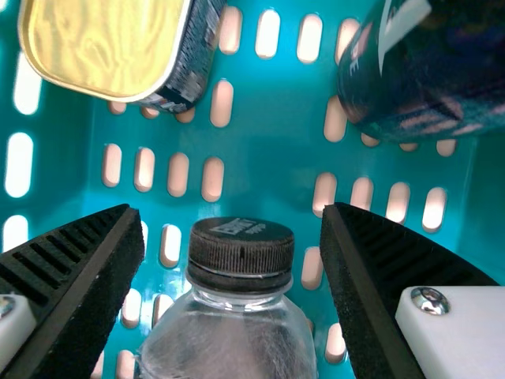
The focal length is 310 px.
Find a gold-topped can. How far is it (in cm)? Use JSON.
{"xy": [143, 51], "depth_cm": 10.3}
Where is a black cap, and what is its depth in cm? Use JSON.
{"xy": [241, 256], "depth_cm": 9.9}
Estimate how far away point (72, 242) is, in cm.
9.4
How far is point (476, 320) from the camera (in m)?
0.061
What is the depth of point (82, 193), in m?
0.158
